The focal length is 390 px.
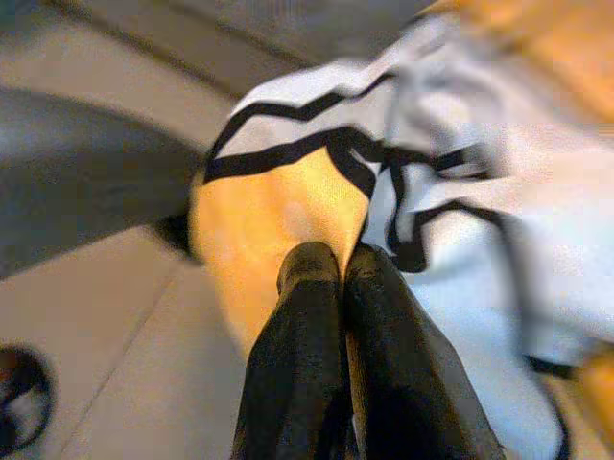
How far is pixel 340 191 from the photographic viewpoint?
0.101 meters

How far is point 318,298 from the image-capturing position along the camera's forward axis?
69 mm

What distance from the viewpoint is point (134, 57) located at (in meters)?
0.846

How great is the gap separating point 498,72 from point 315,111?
0.074 m

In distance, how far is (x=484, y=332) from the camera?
0.102 meters

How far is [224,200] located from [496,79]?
0.359 ft

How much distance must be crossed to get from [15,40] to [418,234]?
1165 mm

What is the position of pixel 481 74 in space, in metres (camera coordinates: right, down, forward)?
(0.066, -0.058, 0.145)

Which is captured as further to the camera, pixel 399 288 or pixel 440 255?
pixel 440 255

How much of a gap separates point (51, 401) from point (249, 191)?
679mm

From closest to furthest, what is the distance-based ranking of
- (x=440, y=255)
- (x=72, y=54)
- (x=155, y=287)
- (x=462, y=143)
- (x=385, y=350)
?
(x=385, y=350)
(x=440, y=255)
(x=462, y=143)
(x=155, y=287)
(x=72, y=54)

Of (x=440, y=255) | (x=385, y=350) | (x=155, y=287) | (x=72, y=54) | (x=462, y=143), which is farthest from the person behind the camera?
(x=72, y=54)

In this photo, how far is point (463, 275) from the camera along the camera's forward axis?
105mm

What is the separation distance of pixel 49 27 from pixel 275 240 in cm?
108.9

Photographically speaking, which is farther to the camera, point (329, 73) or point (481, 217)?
point (329, 73)

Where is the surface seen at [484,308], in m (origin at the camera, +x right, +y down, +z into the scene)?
(0.047, 0.021, 0.103)

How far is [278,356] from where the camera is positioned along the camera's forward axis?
6.1 centimetres

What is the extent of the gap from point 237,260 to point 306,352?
0.063 meters

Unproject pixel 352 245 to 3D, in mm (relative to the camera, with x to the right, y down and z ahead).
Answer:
(11, 4, 89)

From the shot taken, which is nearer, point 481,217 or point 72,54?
point 481,217

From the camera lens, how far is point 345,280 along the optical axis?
0.081 m

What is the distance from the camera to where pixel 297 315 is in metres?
0.066

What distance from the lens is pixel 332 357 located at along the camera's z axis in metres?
0.061
